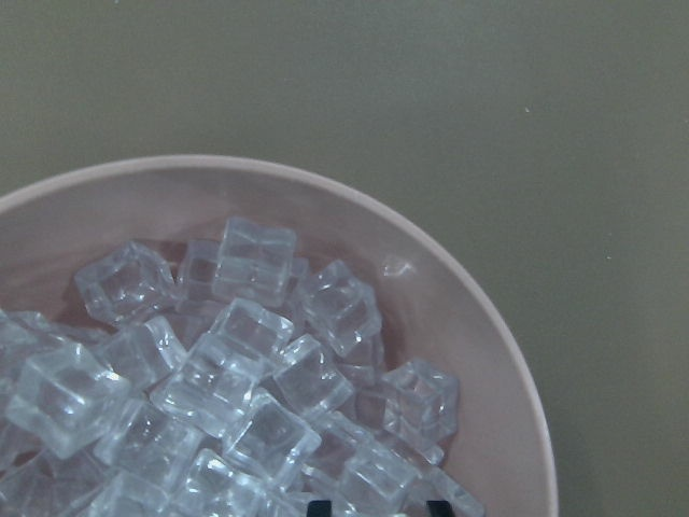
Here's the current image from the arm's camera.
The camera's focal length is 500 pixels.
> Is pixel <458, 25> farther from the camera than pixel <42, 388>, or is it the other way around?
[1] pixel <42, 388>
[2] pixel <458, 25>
2
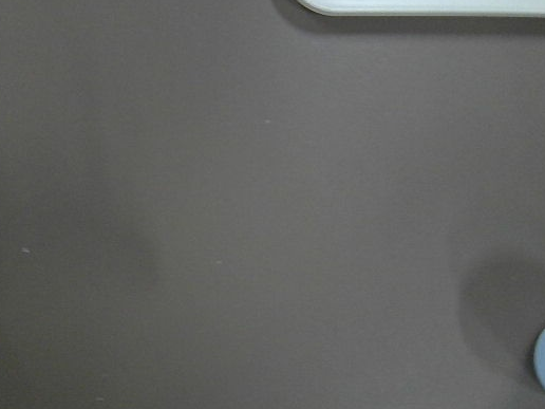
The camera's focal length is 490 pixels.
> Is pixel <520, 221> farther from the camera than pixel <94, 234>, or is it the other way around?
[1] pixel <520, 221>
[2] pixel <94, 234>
1
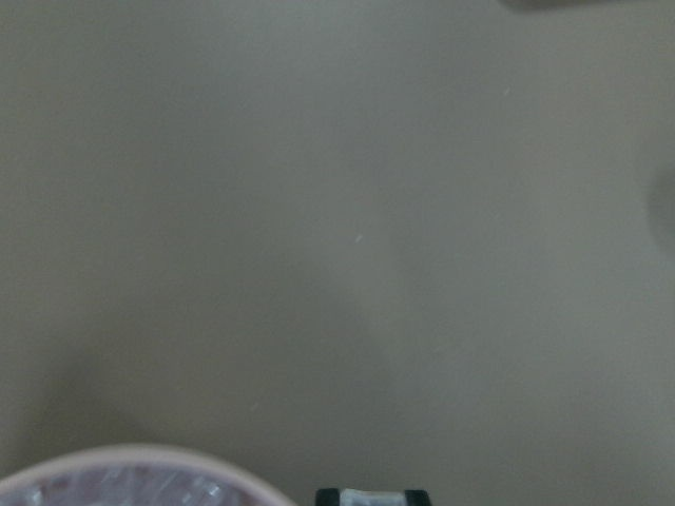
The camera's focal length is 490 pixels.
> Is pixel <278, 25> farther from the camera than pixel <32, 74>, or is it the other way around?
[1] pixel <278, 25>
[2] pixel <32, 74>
1
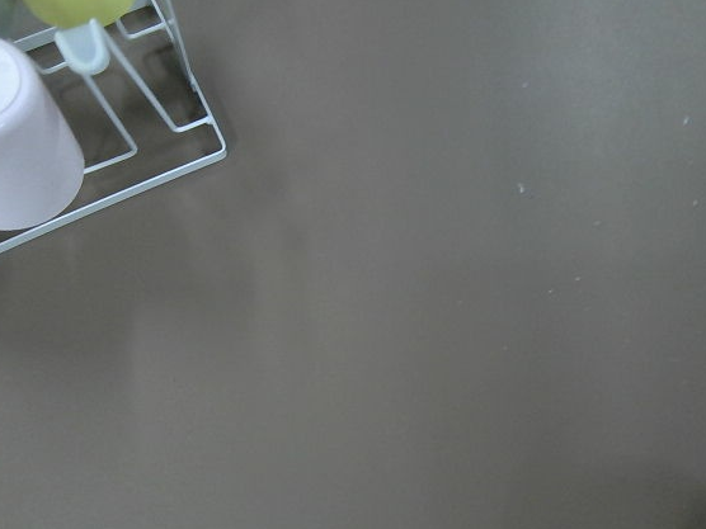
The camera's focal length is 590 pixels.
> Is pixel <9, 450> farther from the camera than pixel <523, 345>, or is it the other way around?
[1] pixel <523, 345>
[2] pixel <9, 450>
1
